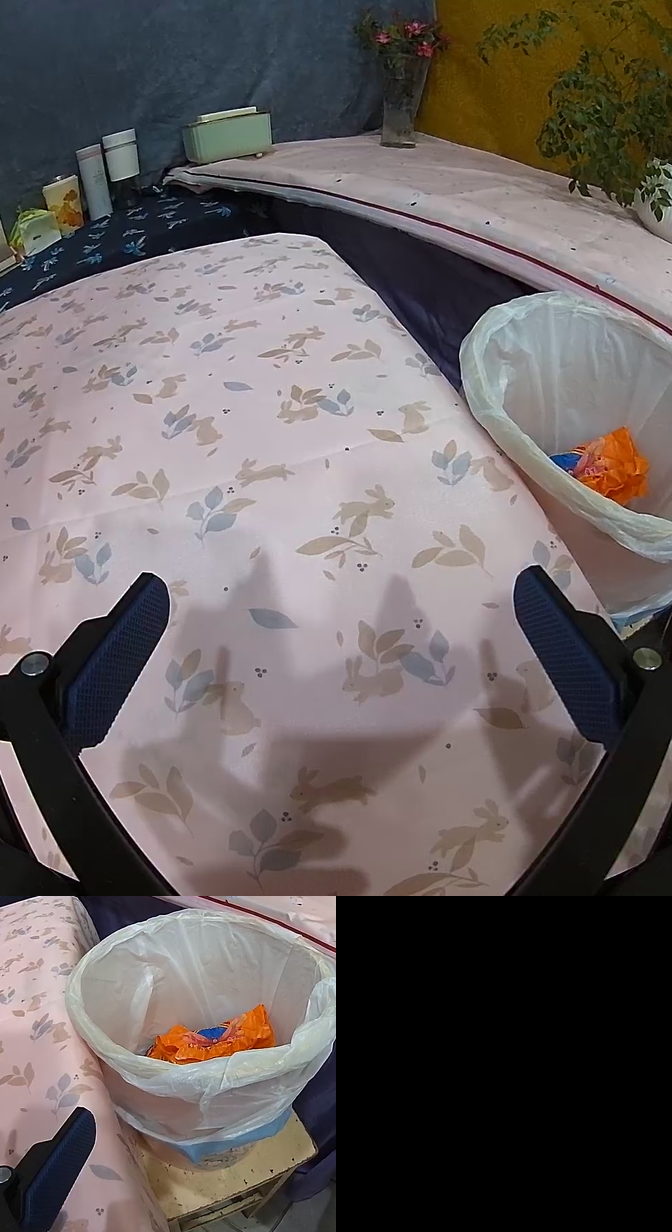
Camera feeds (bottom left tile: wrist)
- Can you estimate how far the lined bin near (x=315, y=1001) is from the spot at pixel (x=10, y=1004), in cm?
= 29.0
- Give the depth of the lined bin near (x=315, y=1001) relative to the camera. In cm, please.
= 24.0
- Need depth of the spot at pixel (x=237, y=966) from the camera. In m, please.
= 0.369
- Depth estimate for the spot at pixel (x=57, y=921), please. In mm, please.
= 384
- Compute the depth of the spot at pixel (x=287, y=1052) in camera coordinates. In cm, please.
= 18.1
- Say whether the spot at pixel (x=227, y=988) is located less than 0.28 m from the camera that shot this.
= No
